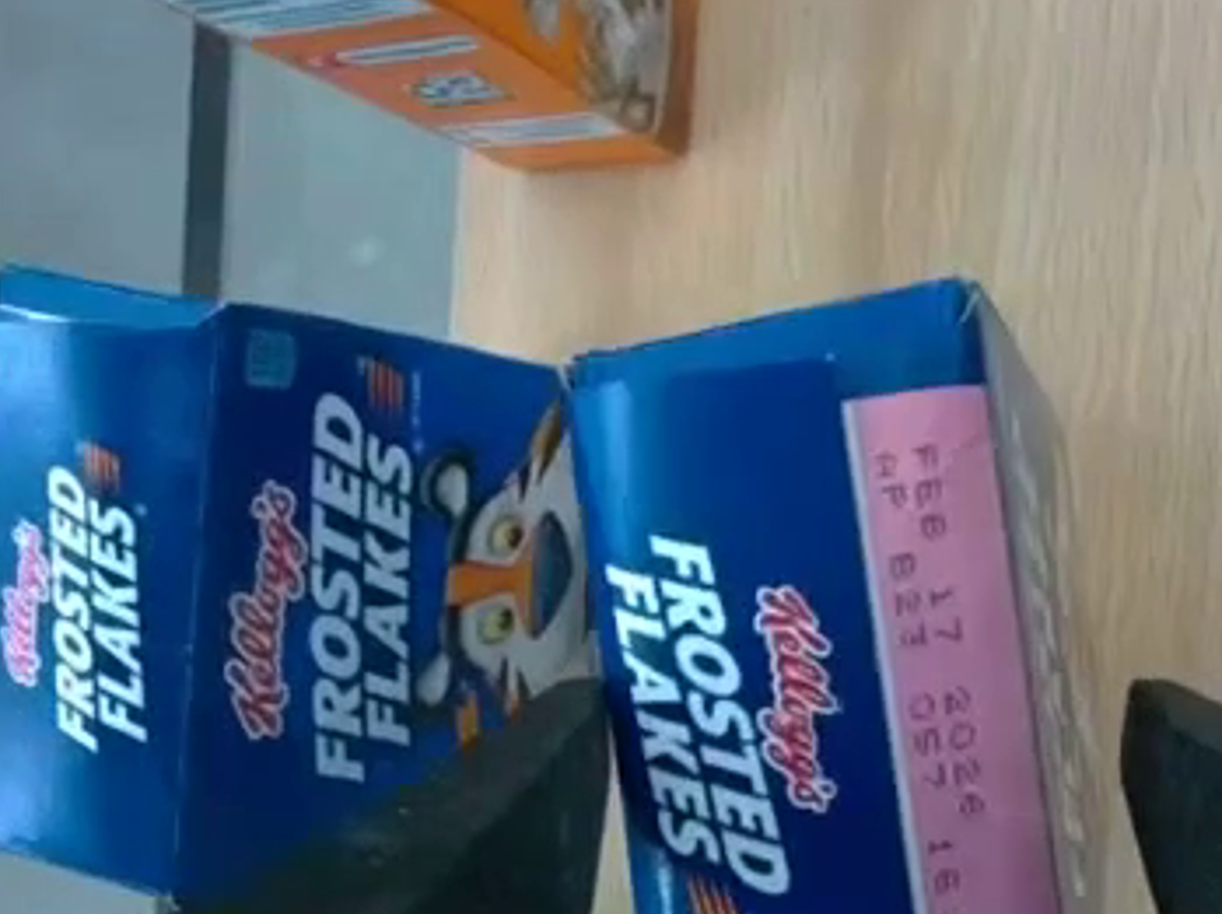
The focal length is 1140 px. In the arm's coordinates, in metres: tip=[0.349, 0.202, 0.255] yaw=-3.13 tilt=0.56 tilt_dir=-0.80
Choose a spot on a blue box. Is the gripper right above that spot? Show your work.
Blue box: at (810, 779)
Spot straight below the gripper: (871, 726)
Offset right in the picture ≈ -0.002 m
Offset up in the picture ≈ -0.003 m
Picture right, in the arm's axes = (cos(yaw), sin(yaw)) = (cos(-3.13), sin(-3.13)) = (-1.000, -0.012)
Picture up, in the arm's axes = (-sin(yaw), cos(yaw)) = (0.012, -1.000)
Move = offset right · picture right + offset up · picture up = -0.002 · (-1.000, -0.012) + (-0.003) · (0.012, -1.000) = (0.002, 0.003) m
Target = tip + move = (0.349, 0.202) + (0.002, 0.003) = (0.351, 0.205) m
Length of the move = √(0.002² + 0.003²) = 0.004 m
Lined up (within 0.02 m)? 0.004 < 0.02, so yes
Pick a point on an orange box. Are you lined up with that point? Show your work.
Orange box: at (393, 15)
Spot straight below the gripper: (871, 726)
Offset right in the picture ≈ -0.079 m
Offset up in the picture ≈ 0.097 m
Picture right, in the arm's axes = (cos(yaw), sin(yaw)) = (cos(-3.13), sin(-3.13)) = (-1.000, -0.012)
Picture up, in the arm's axes = (-sin(yaw), cos(yaw)) = (0.012, -1.000)
Move = offset right · picture right + offset up · picture up = -0.079 · (-1.000, -0.012) + 0.097 · (0.012, -1.000) = (0.080, -0.096) m
Target = tip + move = (0.349, 0.202) + (0.080, -0.096) = (0.429, 0.106) m
Length of the move = √(0.080² + (-0.096)²) = 0.125 m
Lined up (within 0.02 m)? 0.125 ≥ 0.02, so no
